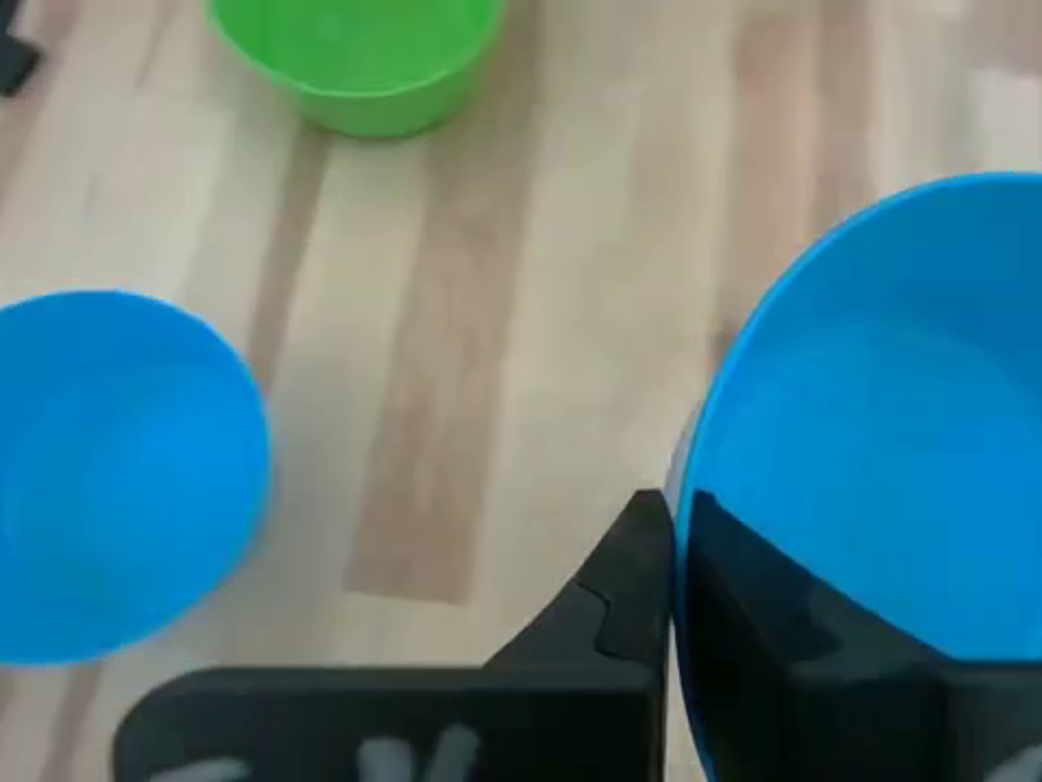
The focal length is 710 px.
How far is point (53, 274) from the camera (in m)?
0.274
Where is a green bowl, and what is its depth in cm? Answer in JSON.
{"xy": [372, 57], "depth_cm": 31.7}
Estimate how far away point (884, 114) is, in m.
0.348
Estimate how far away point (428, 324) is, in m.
0.290
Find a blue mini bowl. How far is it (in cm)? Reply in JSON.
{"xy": [87, 431], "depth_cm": 26.0}
